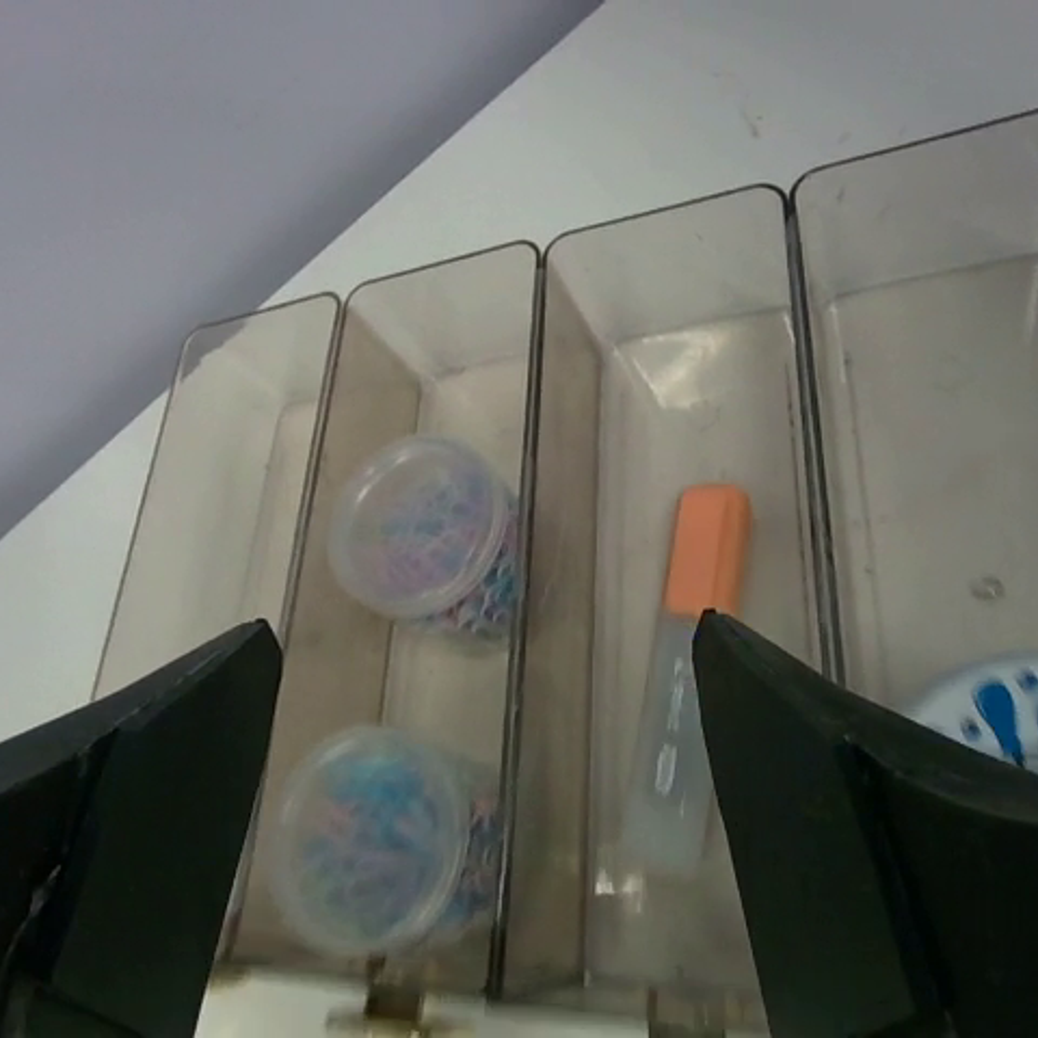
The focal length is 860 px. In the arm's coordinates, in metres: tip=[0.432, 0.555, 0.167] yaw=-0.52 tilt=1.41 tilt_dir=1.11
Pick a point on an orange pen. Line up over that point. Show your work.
Orange pen: pixel (671, 777)
Where the gripper would land: (666, 789)
Error right in the picture ≈ 0.002 m
Error up in the picture ≈ 0.003 m
Picture right, in the arm's axes = (cos(yaw), sin(yaw)) = (cos(-0.52), sin(-0.52)) = (0.868, -0.497)
Picture up, in the arm's axes = (-sin(yaw), cos(yaw)) = (0.497, 0.868)
Move = error right × picture right + error up × picture up = 0.002 × (0.868, -0.497) + 0.003 × (0.497, 0.868) = (0.003, 0.002) m
Goal = tip + move = (0.432, 0.555) + (0.003, 0.002) = (0.435, 0.557) m
Distance to move = √(0.003² + 0.002²) = 0.004 m
Already lined up (within 0.02 m)? 0.004 < 0.02, so yes
